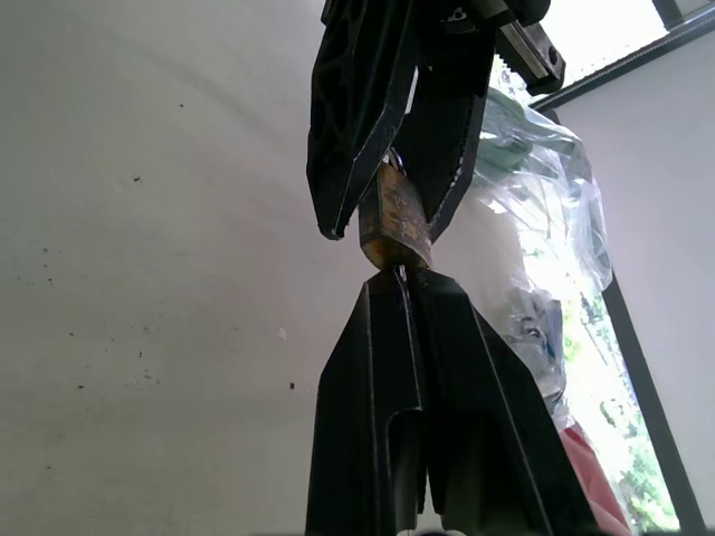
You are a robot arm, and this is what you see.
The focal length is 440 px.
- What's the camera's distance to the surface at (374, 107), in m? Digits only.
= 0.099
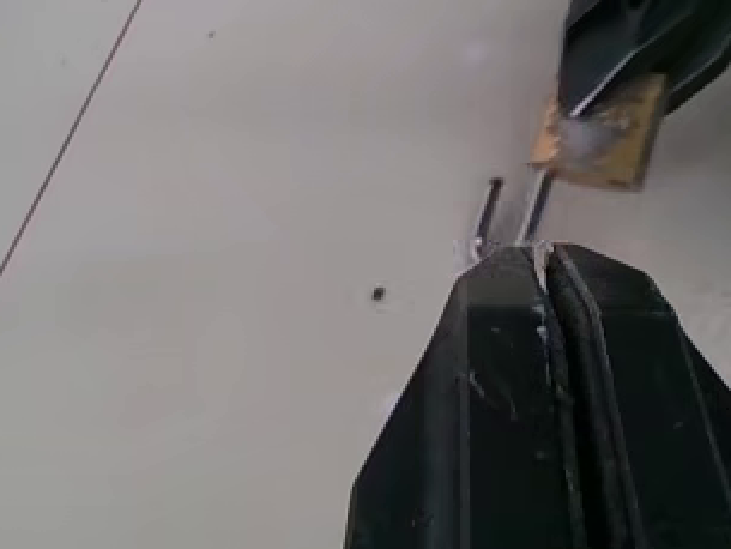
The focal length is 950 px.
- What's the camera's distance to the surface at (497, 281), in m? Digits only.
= 0.082
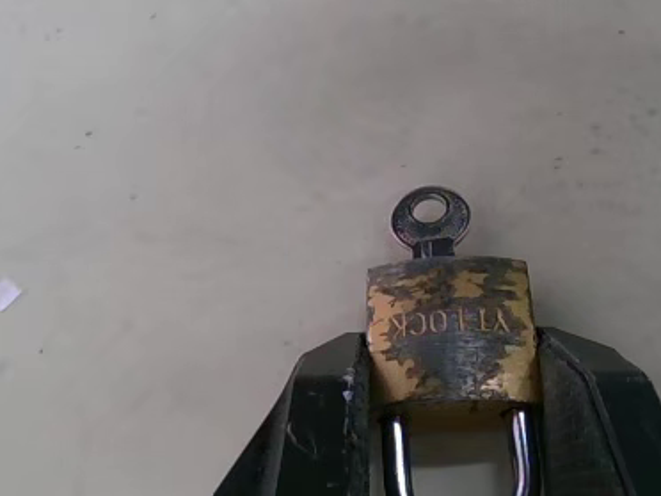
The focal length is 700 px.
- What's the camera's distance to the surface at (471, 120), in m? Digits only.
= 0.126
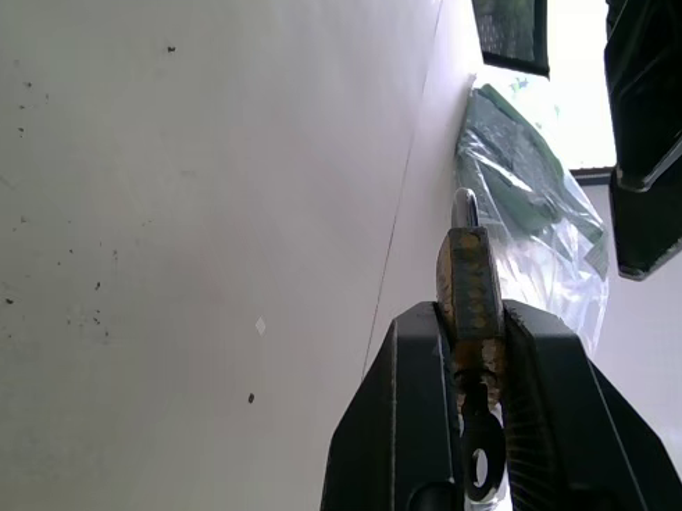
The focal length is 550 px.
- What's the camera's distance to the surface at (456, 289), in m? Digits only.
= 0.093
